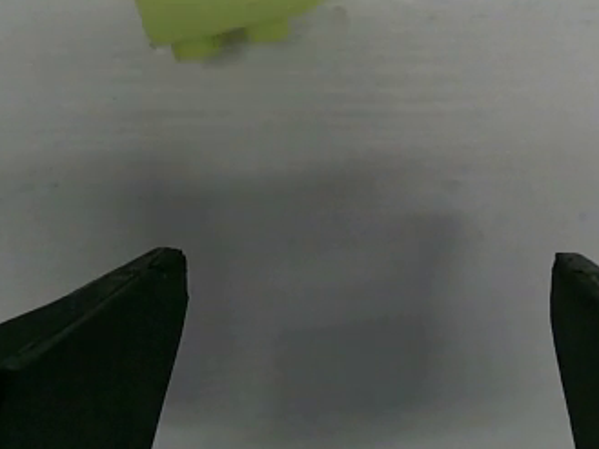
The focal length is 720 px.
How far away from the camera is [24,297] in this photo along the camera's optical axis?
0.203 meters

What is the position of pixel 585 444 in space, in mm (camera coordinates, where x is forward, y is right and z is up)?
(119, 49, -38)

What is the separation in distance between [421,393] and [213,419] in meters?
0.063

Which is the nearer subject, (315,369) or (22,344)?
(22,344)

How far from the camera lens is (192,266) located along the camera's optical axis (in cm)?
20.2

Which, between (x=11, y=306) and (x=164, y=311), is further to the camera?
(x=11, y=306)

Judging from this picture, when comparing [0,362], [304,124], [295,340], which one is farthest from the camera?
[295,340]

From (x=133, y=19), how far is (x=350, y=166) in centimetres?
6.6

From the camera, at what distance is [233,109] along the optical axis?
0.187 metres

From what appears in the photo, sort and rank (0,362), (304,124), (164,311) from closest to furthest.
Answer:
(0,362), (164,311), (304,124)

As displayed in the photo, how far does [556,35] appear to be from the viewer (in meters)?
0.183

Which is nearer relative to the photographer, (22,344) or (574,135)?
(22,344)

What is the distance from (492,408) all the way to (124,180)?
130 mm

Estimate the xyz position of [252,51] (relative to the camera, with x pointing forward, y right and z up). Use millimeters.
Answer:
(182, -12, 44)

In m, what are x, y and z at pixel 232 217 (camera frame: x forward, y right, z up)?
(0.197, -0.018, 0.002)

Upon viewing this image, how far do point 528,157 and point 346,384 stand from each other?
8.6 centimetres

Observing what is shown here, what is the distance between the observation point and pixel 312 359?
213mm

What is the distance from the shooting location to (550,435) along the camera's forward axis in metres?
0.227

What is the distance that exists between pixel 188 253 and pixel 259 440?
64 millimetres

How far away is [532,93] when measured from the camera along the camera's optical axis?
188 millimetres

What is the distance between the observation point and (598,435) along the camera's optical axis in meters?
0.112

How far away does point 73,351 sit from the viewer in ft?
0.346

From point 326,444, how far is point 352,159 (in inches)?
3.58
